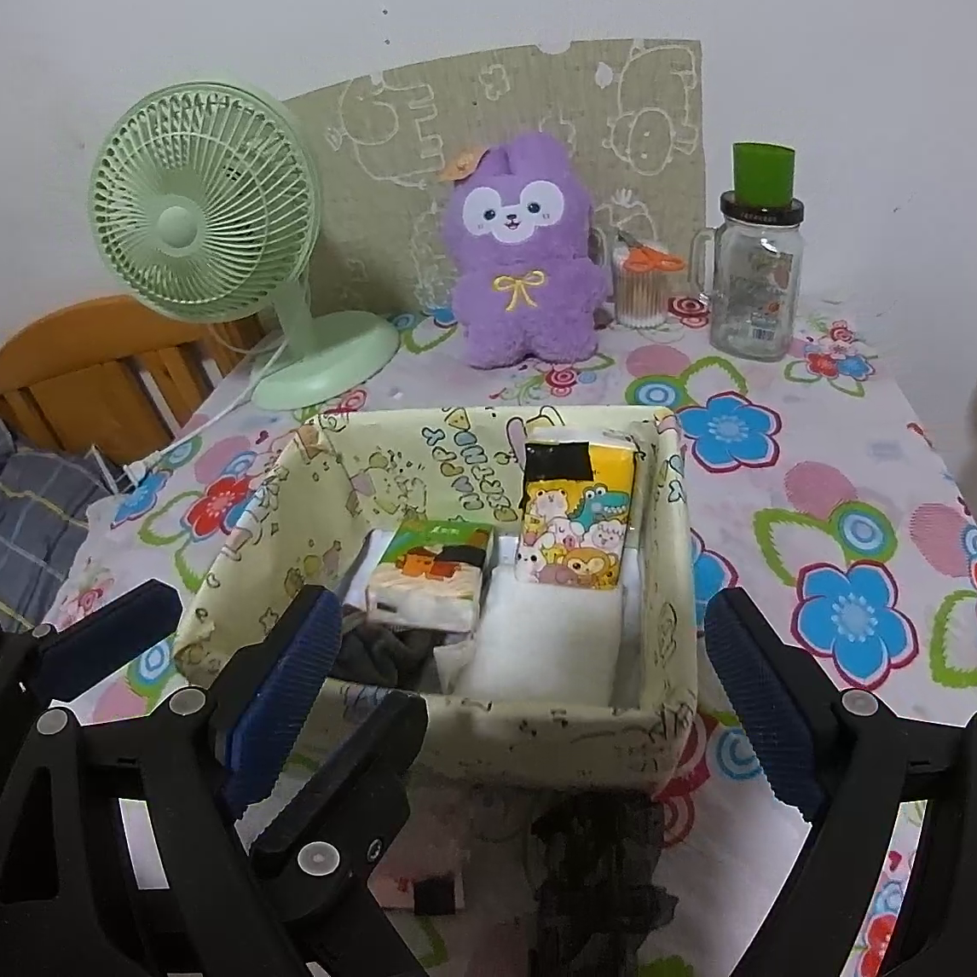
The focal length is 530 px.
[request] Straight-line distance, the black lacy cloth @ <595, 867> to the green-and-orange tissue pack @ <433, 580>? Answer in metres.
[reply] 0.144 metres
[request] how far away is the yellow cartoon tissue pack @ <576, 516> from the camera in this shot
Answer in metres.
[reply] 0.238 metres
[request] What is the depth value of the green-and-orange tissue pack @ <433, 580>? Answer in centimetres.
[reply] 23.4 centimetres
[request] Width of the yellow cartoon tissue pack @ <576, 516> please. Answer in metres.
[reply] 0.049 metres
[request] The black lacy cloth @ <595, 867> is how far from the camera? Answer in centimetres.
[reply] 14.7 centimetres
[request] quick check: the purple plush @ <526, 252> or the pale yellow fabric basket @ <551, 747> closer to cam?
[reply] the pale yellow fabric basket
